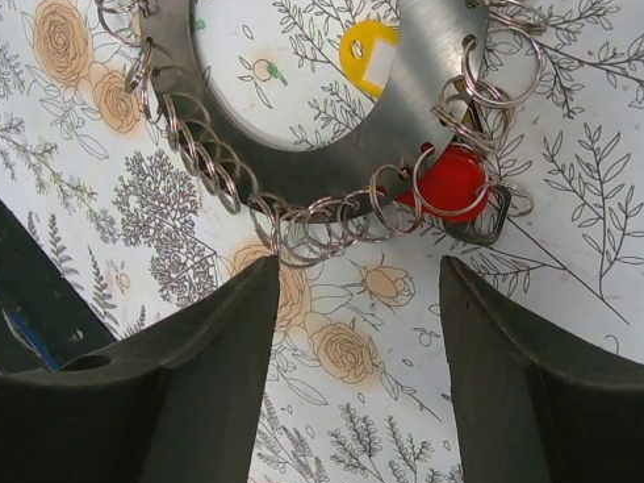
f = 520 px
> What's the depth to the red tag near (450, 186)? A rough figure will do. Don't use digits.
sixteen centimetres
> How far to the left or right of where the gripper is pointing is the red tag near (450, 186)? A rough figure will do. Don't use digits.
three centimetres right
